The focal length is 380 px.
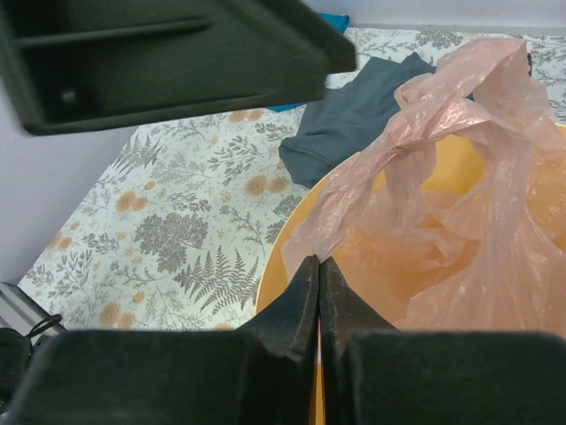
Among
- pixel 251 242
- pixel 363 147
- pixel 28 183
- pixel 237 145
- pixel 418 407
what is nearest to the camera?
pixel 418 407

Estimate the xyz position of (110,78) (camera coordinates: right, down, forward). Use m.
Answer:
(-0.049, -0.039, 0.116)

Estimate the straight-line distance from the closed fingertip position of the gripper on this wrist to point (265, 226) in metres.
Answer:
0.425

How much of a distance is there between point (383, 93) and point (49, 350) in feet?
1.953

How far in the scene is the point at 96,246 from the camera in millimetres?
714

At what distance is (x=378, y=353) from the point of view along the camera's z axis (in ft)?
0.106

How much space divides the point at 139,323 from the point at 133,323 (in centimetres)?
1.2

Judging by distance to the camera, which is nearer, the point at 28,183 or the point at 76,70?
the point at 76,70

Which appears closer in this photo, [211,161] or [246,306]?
[246,306]

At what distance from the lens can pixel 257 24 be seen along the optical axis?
10.4 cm

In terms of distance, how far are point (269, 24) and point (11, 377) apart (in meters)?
0.554

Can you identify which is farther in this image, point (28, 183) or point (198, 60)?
point (28, 183)

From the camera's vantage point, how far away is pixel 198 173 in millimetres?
694

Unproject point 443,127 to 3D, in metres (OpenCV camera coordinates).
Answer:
(0.055, -0.029, 0.126)

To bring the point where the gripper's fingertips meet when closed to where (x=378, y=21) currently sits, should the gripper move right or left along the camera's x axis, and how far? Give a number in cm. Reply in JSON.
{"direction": "right", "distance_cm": 16.0}

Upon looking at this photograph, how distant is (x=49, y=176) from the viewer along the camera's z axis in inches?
30.88

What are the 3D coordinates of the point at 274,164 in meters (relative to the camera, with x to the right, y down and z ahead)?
(-0.012, -0.078, 0.625)

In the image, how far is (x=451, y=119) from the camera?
125 mm

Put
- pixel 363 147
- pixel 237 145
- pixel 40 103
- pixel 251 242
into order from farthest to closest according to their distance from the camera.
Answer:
pixel 237 145 → pixel 251 242 → pixel 363 147 → pixel 40 103

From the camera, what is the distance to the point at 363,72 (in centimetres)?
63.1

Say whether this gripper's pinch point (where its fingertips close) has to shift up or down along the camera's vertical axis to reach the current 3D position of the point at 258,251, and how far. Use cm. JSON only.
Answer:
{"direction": "down", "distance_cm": 3.6}

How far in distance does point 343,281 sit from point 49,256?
30.98 inches

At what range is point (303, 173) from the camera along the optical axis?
537 mm

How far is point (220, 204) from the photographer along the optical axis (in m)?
0.632

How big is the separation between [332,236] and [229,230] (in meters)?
0.468

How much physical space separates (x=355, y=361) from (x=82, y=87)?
11.6 centimetres

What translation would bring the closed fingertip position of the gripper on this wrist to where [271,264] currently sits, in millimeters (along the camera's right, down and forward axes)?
(-21, 12, 91)
